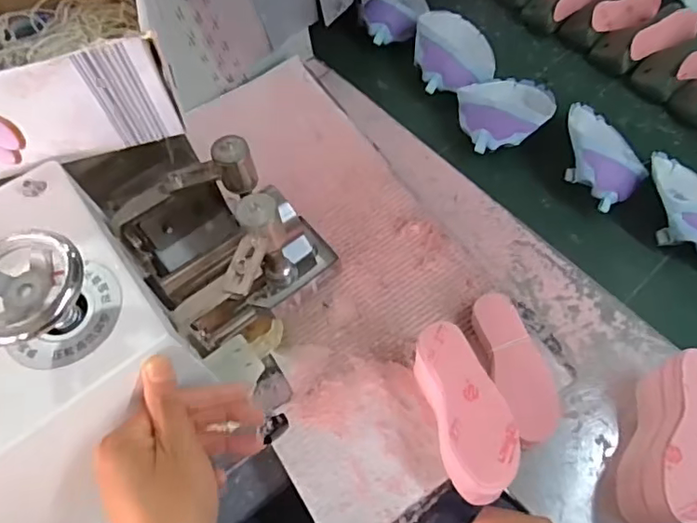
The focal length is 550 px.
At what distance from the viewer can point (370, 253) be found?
0.655 metres

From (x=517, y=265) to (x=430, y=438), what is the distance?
22.6cm

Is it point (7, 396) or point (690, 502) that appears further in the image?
point (690, 502)

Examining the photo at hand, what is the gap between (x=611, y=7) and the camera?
799 mm

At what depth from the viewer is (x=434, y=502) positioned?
20.98 inches

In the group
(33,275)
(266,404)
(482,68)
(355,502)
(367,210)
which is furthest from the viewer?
(482,68)

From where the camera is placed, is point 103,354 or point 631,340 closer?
point 103,354

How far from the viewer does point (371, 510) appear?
0.520 metres

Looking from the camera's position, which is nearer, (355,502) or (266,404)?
(355,502)

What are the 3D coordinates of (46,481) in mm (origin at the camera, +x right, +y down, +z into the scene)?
(-251, 183, 481)

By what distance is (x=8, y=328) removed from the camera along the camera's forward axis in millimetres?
297

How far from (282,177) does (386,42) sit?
0.984 ft

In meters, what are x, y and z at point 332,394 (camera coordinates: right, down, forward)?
(-0.015, 0.138, 0.580)

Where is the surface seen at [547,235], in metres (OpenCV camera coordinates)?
(0.254, -0.033, 0.685)

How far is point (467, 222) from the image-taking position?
0.674 meters

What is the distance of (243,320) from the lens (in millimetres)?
505

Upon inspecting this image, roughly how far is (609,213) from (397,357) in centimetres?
32.4

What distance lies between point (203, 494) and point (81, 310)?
0.132m

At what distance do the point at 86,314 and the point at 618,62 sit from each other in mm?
776

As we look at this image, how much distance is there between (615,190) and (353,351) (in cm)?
37.2

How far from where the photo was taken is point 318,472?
1.776 ft

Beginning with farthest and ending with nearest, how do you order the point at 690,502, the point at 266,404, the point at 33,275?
the point at 266,404
the point at 690,502
the point at 33,275

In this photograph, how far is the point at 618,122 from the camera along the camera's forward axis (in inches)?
29.90
